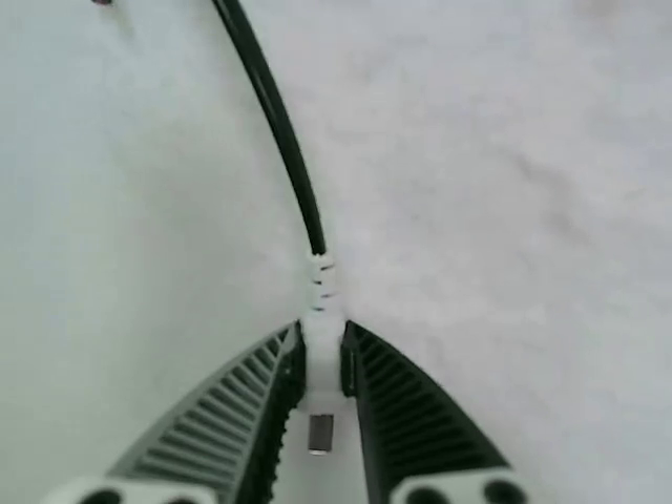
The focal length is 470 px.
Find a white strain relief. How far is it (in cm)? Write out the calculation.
Location: (322, 322)
Edge pixels: (322, 414), (324, 255)
Size in the image = √((324 - 322)² + (414 - 255)²) = 159 px
Physical size ≈ 4.3 cm
Depth = focal length · physical size / size in the image = 470 · 4.3 / 159 = 12.7 cm
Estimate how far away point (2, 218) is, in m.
0.184
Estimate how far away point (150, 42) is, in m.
0.137
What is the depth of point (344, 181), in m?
0.126
